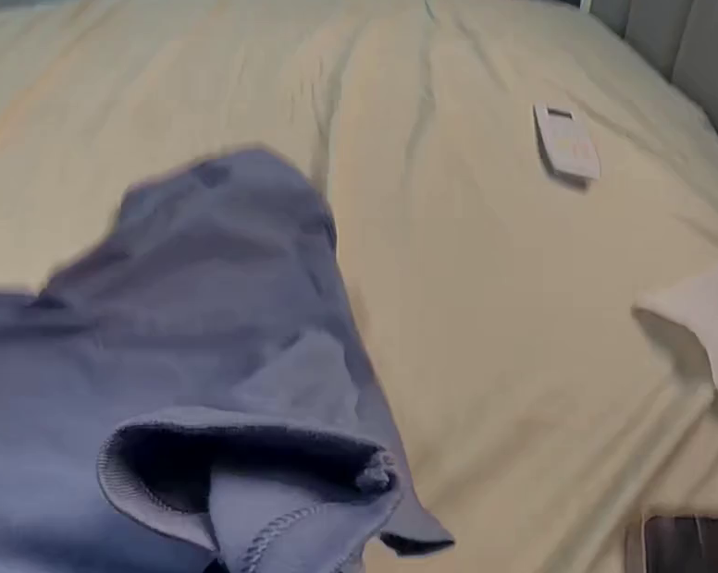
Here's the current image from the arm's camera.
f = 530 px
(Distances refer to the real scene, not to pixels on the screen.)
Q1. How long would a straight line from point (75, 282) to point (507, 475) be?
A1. 27.8 centimetres

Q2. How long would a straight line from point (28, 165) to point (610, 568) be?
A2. 53.3 centimetres

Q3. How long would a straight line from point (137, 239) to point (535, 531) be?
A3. 29.5 centimetres

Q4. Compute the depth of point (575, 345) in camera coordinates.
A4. 32.3 centimetres

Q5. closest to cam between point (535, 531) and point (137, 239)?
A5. point (535, 531)

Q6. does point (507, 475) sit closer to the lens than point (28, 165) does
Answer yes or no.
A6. yes

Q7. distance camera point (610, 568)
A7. 22.5 centimetres

